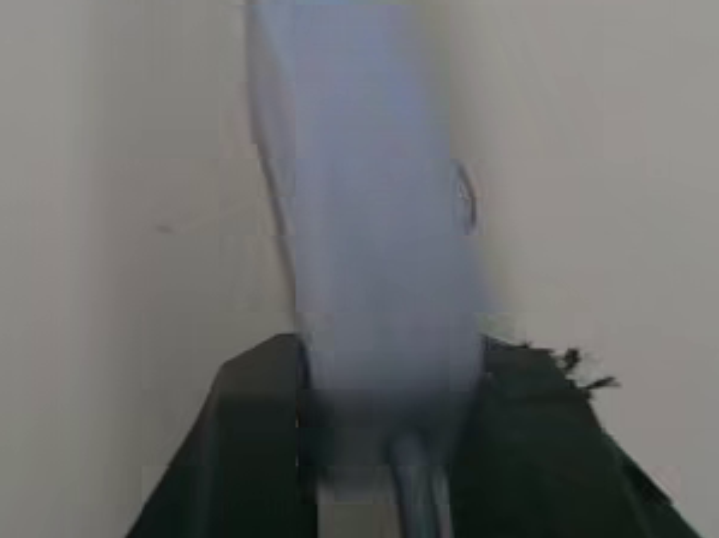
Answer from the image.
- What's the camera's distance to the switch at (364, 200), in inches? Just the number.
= 3.4
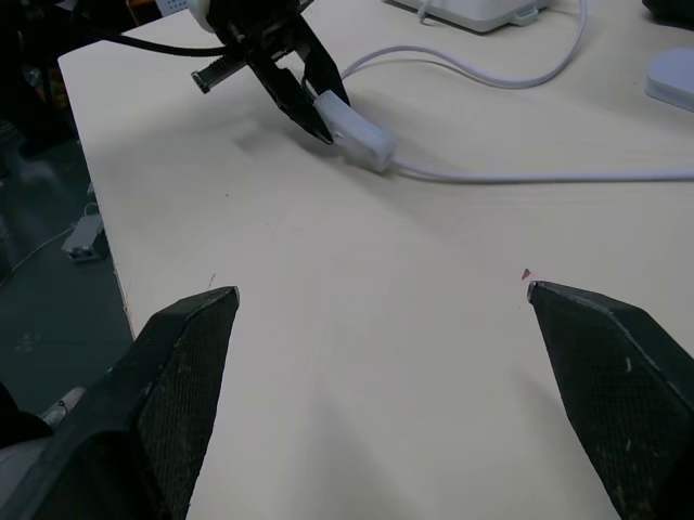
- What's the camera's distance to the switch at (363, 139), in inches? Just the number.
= 10.3
